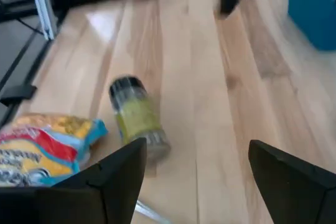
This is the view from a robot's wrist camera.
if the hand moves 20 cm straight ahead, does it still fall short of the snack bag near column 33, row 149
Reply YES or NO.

NO

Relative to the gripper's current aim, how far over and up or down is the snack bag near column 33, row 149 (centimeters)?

16.1 cm left; 5.2 cm down

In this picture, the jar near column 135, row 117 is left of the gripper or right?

left

